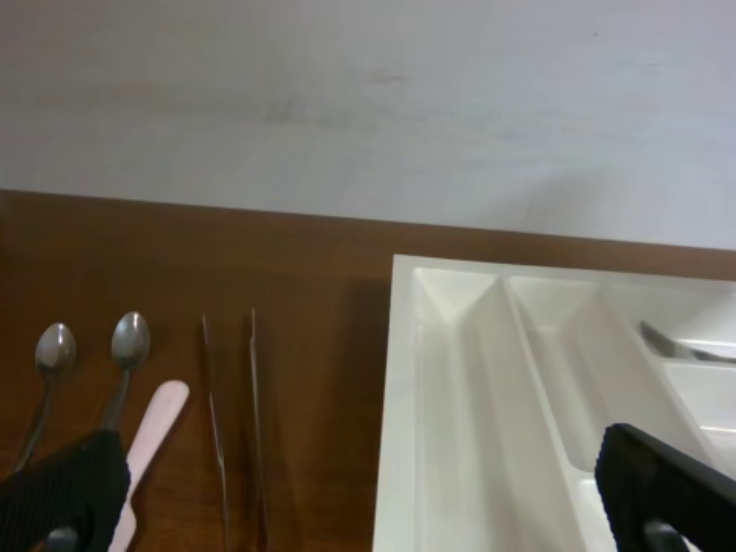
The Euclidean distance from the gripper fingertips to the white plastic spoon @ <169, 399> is 27.7cm.
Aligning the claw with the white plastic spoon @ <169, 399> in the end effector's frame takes 13.3cm left and 14.8cm down.
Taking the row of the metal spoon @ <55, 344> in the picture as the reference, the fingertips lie below it.
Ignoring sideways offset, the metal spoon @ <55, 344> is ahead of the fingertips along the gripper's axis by 23.2cm.
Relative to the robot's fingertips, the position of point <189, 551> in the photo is lower.
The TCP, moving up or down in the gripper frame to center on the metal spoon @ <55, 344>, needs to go 13.1cm down.
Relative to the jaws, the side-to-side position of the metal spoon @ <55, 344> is 22.8cm left.
